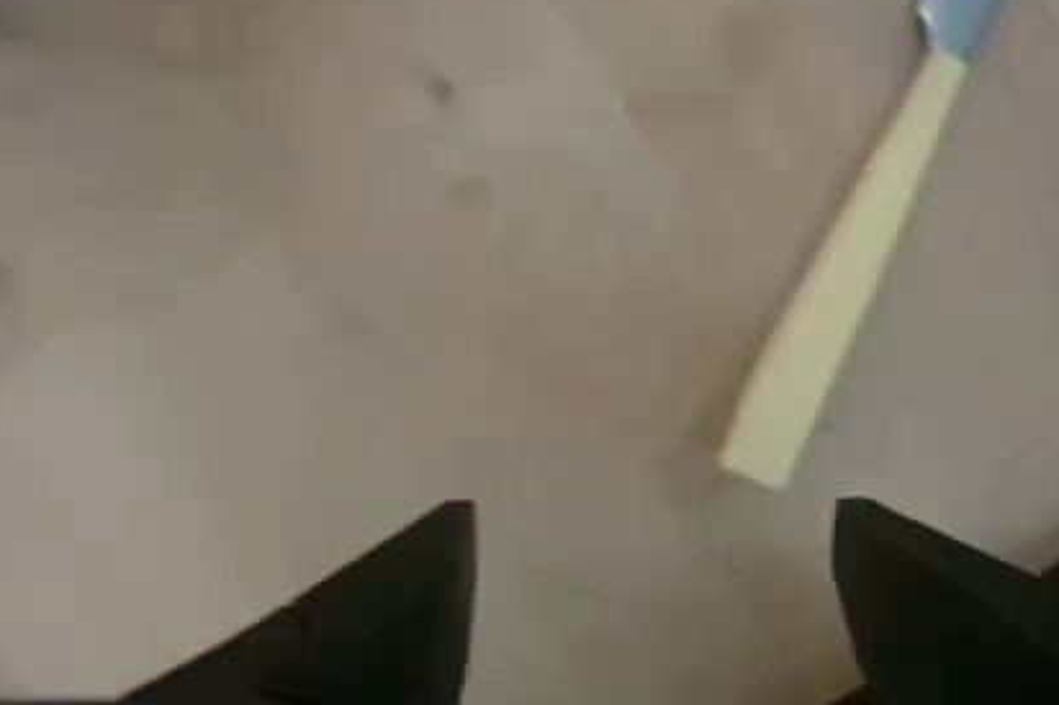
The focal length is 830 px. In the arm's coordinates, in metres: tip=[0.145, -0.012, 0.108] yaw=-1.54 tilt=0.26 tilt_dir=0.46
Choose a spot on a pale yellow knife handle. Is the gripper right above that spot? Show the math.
Pale yellow knife handle: at (777, 415)
Spot straight below the gripper: (660, 406)
Error right in the image: about 0.030 m
Error up in the image: about -0.002 m
Image right, in the arm's axes = (cos(yaw), sin(yaw)) = (cos(-1.54), sin(-1.54)) = (0.031, -1.000)
Image up, in the arm's axes = (-sin(yaw), cos(yaw)) = (1.000, 0.031)
Move = error right * image right + error up * image up = 0.030 * (0.031, -1.000) + (-0.002) * (1.000, 0.031) = (-0.001, -0.030) m
New position = tip + move = (0.145, -0.012) + (-0.001, -0.030) = (0.144, -0.042) m
Distance to move = sqrt((-0.001)^2 + (-0.030)^2) = 0.030 m
Lined up (within 0.02 m)? 0.030 >= 0.02, so no
